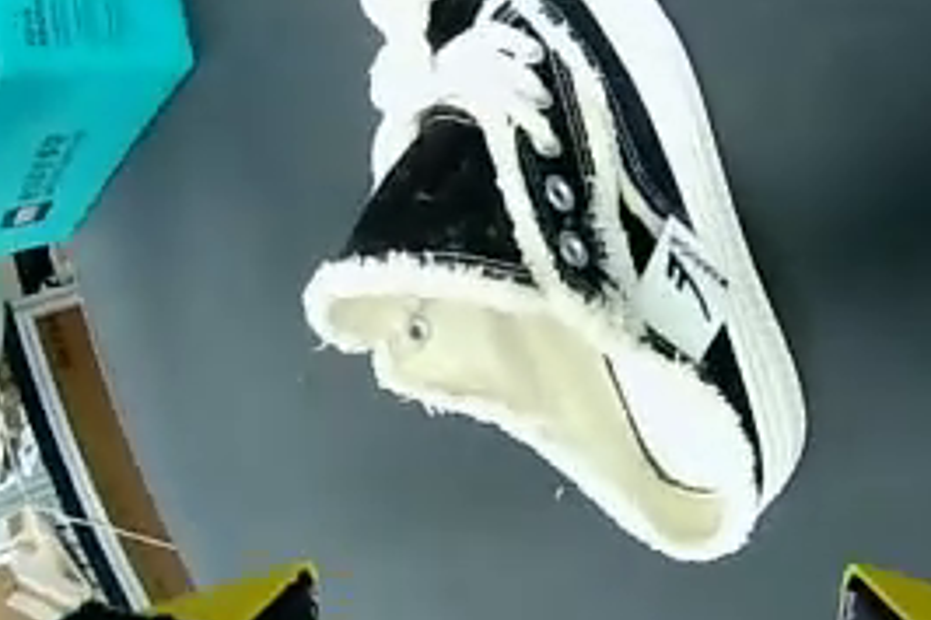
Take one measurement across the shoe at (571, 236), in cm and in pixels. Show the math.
Real size ≈ 15.3 cm
Edges: (465, 414), (685, 47)
Size in pixels = √((685 - 465)² + (414 - 47)²) = 428 px
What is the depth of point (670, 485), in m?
0.28
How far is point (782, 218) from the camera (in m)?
0.26
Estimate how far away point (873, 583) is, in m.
0.09
